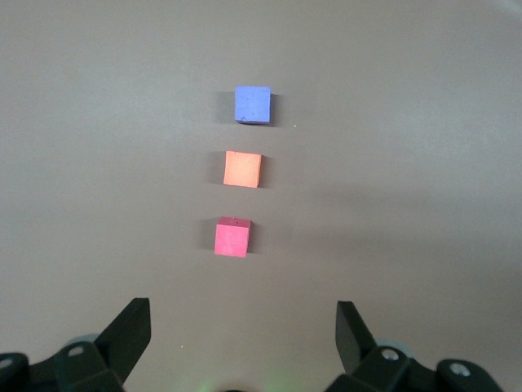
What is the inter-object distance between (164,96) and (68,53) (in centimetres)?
19.7

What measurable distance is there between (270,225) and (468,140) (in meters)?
0.422

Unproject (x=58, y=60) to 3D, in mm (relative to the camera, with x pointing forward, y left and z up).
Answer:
(596, 391, 264)

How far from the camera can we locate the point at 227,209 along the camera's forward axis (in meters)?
0.644

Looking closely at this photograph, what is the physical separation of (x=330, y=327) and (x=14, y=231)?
700mm

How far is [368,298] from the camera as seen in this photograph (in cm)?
67.2

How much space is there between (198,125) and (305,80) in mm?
225

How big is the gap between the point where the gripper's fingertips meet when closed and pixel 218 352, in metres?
0.608

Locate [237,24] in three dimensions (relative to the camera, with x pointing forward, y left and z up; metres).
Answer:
(0.581, 0.048, 0.324)

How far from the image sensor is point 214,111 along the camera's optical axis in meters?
0.611

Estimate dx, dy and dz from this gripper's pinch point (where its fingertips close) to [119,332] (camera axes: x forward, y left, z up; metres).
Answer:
(-0.046, 0.044, 0.012)

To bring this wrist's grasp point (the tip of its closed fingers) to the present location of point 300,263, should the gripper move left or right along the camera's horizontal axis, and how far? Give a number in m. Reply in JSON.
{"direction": "right", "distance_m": 0.088}

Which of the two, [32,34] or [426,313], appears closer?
[32,34]

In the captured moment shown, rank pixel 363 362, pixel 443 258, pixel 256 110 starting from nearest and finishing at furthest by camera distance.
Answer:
pixel 363 362
pixel 256 110
pixel 443 258

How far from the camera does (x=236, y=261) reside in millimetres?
662

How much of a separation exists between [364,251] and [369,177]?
15.3 cm

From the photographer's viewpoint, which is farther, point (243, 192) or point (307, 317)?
point (307, 317)

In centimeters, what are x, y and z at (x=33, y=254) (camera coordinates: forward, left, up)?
(66.3, 48.6, -11.6)

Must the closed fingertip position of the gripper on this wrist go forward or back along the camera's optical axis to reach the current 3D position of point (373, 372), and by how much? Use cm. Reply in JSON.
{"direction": "back", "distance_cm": 6.9}

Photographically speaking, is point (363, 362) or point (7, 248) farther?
point (7, 248)

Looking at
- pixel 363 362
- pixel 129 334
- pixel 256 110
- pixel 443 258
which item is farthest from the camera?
pixel 443 258

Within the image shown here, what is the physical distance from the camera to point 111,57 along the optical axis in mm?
594

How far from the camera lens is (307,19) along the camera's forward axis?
0.578m

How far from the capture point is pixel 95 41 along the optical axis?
58.9cm

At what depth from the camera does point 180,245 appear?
25.90 inches

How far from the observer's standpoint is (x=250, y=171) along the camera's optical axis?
1.897 feet

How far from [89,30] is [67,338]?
64.2 cm
